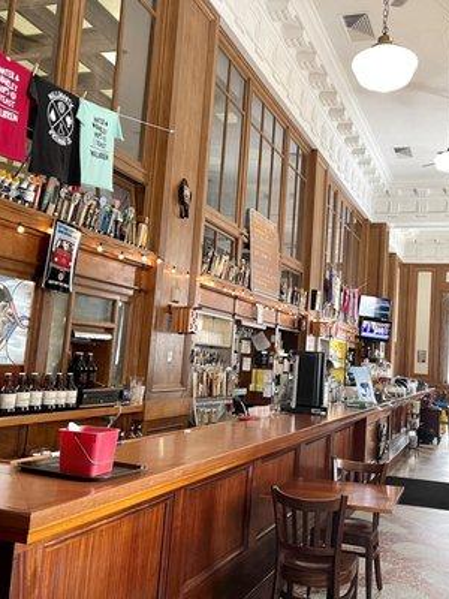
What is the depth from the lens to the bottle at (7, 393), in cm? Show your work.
Edge pixels: (8, 372), (7, 415)
True size parallel to the image plane ≈ 26.1 cm
Size in pixels = √((8 − 7)² + (415 − 372)²) = 43 px
Focal length ≈ 600 px
Depth = focal length × true size ÷ size in pixels = 600 × 26.1 ÷ 43 = 364.2 cm
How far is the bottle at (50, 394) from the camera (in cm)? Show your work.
Edge pixels: (52, 374), (48, 411)
True size parallel to the image plane ≈ 24.9 cm
Size in pixels = √((52 − 48)² + (411 − 374)²) = 37 px
Depth = focal length × true size ÷ size in pixels = 600 × 24.9 ÷ 37 = 403.8 cm
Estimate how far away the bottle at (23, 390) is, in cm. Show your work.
Edge pixels: (24, 372), (22, 413)
True size parallel to the image plane ≈ 25.6 cm
Size in pixels = √((24 − 22)² + (413 − 372)²) = 41 px
Depth = focal length × true size ÷ size in pixels = 600 × 25.6 ÷ 41 = 374.6 cm
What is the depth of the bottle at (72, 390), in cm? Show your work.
Edge pixels: (72, 373), (71, 408)
True size parallel to the image plane ≈ 25.2 cm
Size in pixels = √((72 − 71)² + (408 − 373)²) = 35 px
Depth = focal length × true size ÷ size in pixels = 600 × 25.2 ÷ 35 = 432.0 cm
